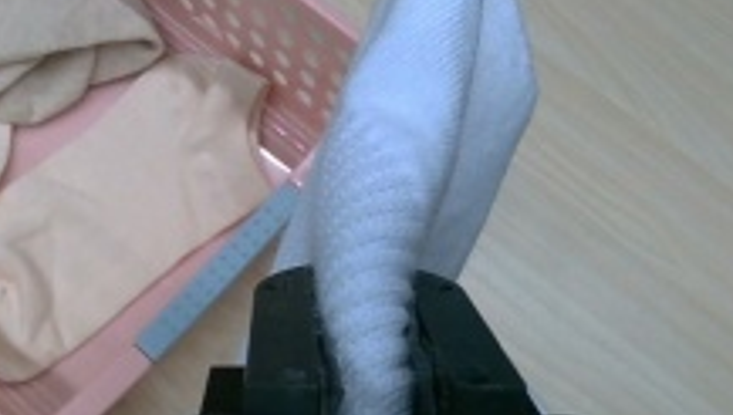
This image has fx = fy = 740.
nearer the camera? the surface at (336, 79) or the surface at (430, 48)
The surface at (430, 48)
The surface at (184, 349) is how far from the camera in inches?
12.6 inches
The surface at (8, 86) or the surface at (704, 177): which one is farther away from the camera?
The surface at (704, 177)
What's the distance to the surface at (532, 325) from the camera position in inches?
13.7 inches
